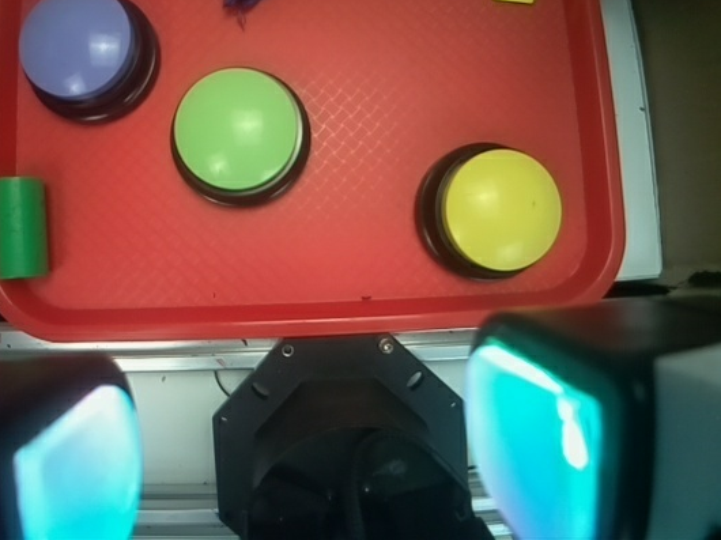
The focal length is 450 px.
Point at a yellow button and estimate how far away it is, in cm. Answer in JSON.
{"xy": [502, 203], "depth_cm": 25.4}
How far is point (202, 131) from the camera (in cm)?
25.9
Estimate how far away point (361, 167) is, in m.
0.292
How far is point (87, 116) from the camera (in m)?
0.282
